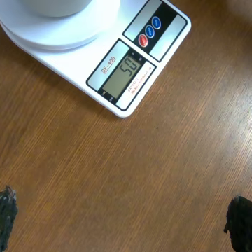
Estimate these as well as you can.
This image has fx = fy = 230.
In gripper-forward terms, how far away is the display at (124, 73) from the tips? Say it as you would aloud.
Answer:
Nineteen centimetres
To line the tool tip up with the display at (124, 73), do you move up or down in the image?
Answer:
Up
